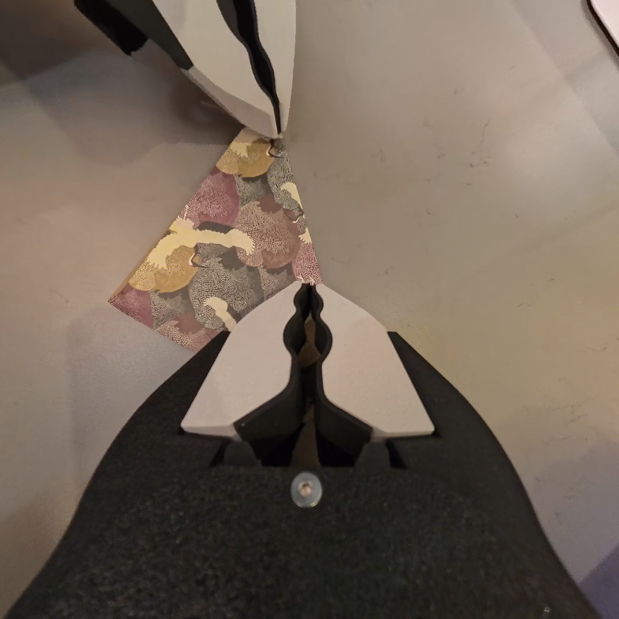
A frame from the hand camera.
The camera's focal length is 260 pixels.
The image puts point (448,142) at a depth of 17.4 cm.
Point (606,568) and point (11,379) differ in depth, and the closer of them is point (11,379).
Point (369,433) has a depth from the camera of 6.4 cm.
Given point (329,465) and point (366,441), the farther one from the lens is point (329,465).
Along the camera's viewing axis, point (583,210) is 18.0 cm out.
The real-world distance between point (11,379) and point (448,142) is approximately 27.6 cm.
